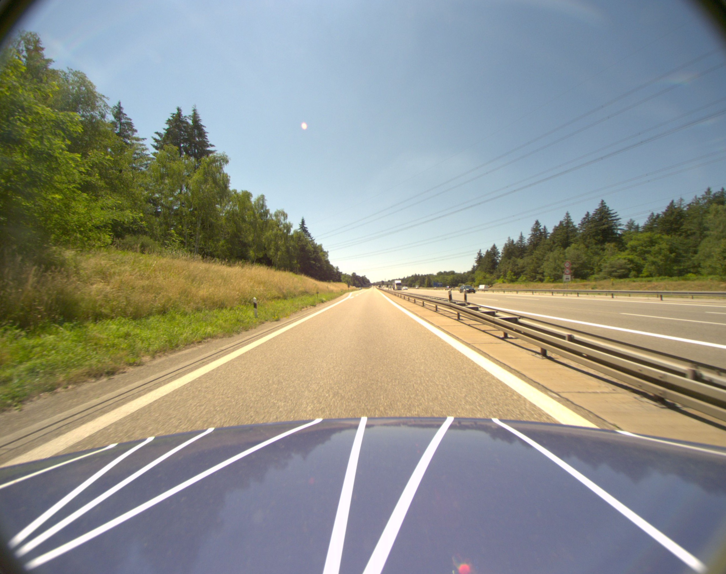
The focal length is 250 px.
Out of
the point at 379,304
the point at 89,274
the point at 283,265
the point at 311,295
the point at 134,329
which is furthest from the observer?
the point at 283,265

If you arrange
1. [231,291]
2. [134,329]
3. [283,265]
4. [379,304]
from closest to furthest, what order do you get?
[134,329] → [231,291] → [379,304] → [283,265]

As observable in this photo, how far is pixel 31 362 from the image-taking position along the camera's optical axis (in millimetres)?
4431

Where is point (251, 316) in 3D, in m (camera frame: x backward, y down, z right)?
(-11.78, 1.21, -5.24)

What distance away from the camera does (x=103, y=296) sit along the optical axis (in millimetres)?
7036

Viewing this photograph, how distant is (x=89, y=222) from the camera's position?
36.0 feet

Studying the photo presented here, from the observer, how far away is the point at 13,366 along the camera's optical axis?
13.9 ft

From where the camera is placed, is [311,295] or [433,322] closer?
[433,322]

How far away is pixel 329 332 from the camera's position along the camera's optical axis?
371 inches

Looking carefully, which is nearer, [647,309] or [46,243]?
[46,243]

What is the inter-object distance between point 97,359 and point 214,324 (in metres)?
3.95

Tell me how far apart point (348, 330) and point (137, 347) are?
19.8ft

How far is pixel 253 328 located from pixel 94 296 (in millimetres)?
4535

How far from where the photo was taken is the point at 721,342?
6727mm

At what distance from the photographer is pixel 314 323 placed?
11761mm

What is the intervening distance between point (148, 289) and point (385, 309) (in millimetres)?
13154

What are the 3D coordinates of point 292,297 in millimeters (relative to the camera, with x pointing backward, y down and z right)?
(-21380, 652, -6041)

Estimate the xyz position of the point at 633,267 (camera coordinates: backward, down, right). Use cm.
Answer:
(-7696, -669, 8121)

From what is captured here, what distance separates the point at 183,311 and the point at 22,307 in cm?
396

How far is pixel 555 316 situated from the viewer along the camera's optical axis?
41.2ft

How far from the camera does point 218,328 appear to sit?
880 centimetres

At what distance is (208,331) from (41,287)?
367 centimetres

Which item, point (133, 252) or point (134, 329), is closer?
point (134, 329)
